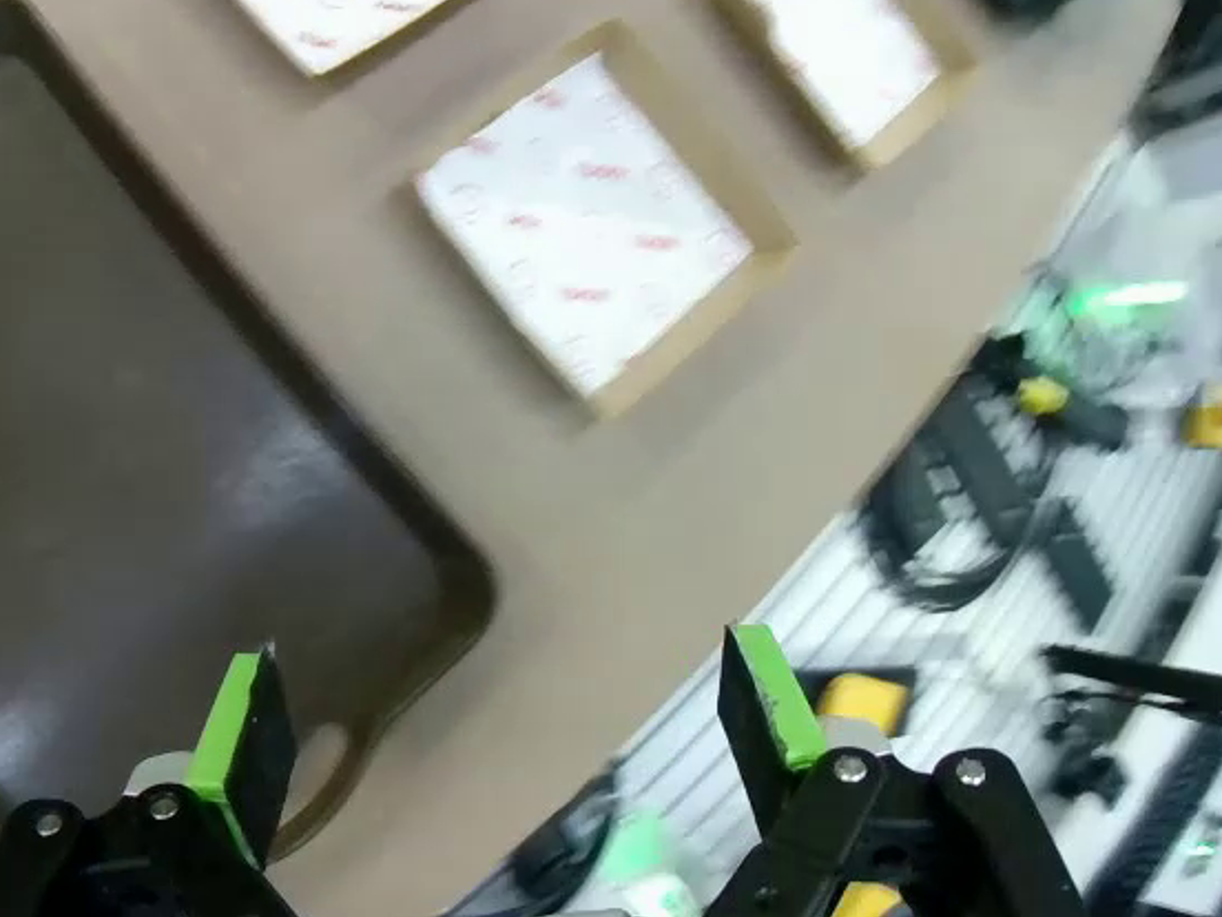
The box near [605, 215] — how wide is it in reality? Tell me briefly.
Width-wise, the box near [605, 215] comes in at 15.5 centimeters.
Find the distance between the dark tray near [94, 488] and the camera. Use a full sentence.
Measured from the camera, the dark tray near [94, 488] is 31.9 centimeters away.
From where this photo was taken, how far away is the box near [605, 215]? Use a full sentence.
The camera sees the box near [605, 215] at a depth of 37.9 centimeters.
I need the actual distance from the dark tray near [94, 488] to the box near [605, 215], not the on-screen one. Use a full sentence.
The box near [605, 215] lies at a distance from the dark tray near [94, 488] of about 27.0 centimeters.
